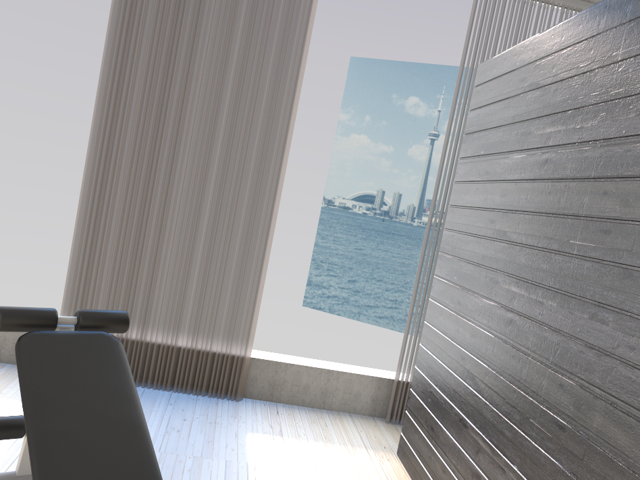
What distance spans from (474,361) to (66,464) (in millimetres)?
1636

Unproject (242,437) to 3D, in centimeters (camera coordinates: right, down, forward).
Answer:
(-40, 103, 311)

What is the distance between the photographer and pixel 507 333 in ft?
7.57

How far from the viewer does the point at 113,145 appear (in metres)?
3.39

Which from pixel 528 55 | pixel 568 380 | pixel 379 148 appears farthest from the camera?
pixel 379 148

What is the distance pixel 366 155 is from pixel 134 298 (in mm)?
31111

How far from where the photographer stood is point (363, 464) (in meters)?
3.06

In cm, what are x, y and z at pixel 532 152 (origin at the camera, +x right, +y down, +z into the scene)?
(84, -35, 238)

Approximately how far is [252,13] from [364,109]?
31.3 m

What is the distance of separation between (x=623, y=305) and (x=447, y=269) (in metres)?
1.37

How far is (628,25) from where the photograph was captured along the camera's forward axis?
1905mm

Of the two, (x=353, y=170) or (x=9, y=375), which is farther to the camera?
(x=353, y=170)

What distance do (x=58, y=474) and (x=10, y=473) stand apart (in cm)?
80

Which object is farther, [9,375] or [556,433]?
[9,375]

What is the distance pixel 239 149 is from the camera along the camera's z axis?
3.48 m

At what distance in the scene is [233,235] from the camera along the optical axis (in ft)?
11.5

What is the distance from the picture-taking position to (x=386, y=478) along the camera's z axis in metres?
2.96

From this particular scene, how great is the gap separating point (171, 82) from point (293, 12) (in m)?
0.81

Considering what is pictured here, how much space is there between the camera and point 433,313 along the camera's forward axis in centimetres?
313

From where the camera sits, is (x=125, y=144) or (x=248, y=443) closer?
(x=248, y=443)

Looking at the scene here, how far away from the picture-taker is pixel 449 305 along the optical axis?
293 cm

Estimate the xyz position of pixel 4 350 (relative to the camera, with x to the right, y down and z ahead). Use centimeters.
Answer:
(-185, 65, 348)

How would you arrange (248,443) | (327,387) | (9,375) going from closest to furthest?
(248,443)
(9,375)
(327,387)
